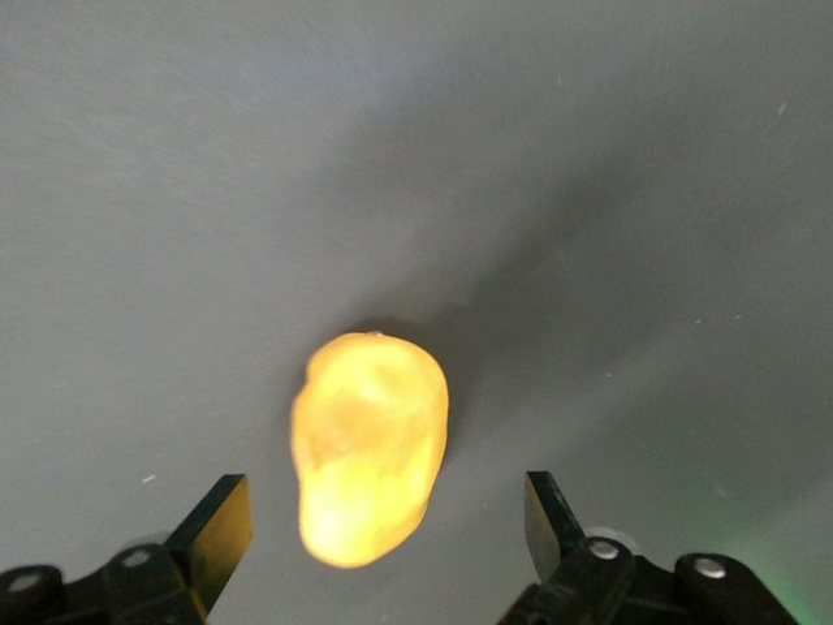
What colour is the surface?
Grey
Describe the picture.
A lumpy, rounded object lies on a plain surface between the two open jaws of a gripper, casting a soft shadow.
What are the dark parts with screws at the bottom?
They are the two jaws of a gripper.
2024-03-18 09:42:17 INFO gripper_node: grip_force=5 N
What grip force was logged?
The logged grip force was 5 N.
The potato @ (372,447): how far in front of the fingers, along the direction the hand points in m?
0.016 m.
